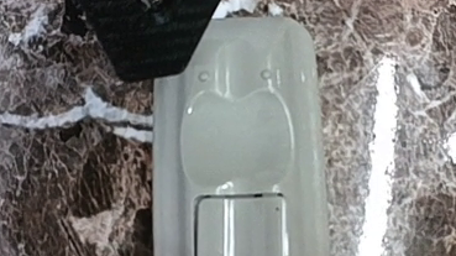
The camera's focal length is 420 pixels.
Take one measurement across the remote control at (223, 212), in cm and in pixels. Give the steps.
Actual size: about 4.8 cm
Endpoints: (153, 216), (326, 207)
Size in the image = sqrt((326 - 153)^2 + (216 - 207)^2) = 173 px
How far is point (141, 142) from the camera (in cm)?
13.3
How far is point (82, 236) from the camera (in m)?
0.124
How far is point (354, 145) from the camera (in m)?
0.134
